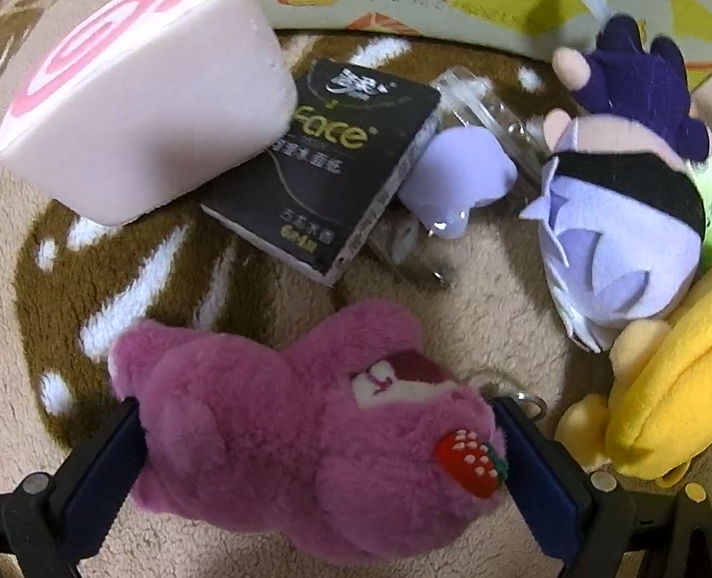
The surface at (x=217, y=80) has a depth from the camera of seven centimetres.
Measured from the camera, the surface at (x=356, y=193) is nine centimetres away.
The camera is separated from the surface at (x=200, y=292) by twelve centimetres.
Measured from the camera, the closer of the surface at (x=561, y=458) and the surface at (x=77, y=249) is the surface at (x=561, y=458).
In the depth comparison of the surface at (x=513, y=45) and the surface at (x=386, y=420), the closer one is the surface at (x=386, y=420).
